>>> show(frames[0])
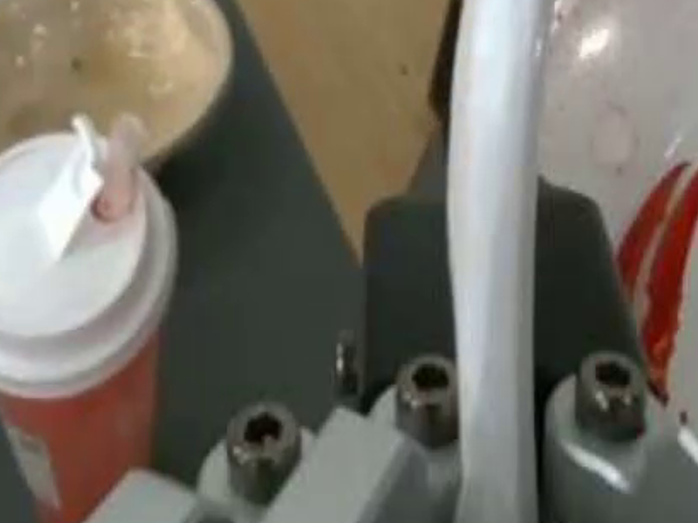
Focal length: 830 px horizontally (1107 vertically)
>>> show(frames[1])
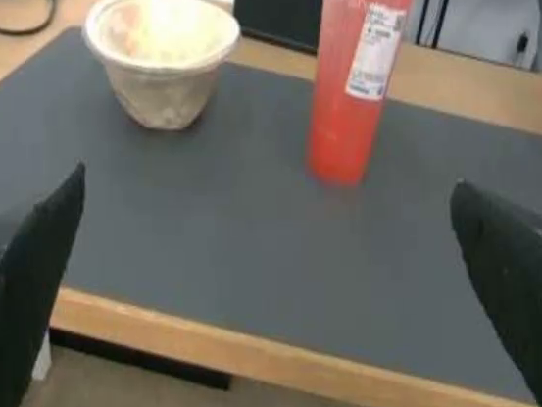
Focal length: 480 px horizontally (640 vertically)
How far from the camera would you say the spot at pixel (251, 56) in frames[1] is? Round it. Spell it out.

Twenty-seven inches.

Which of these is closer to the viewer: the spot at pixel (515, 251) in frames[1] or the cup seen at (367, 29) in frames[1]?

The spot at pixel (515, 251) in frames[1].

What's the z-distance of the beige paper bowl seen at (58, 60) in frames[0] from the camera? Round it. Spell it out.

Twenty-three inches.

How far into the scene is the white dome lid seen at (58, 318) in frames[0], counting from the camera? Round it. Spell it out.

Thirteen inches.

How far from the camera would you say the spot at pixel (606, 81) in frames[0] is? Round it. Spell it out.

Seven inches.

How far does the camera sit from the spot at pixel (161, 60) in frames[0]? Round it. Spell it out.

Twenty-three inches.

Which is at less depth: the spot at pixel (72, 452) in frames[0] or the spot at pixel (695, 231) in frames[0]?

The spot at pixel (695, 231) in frames[0].

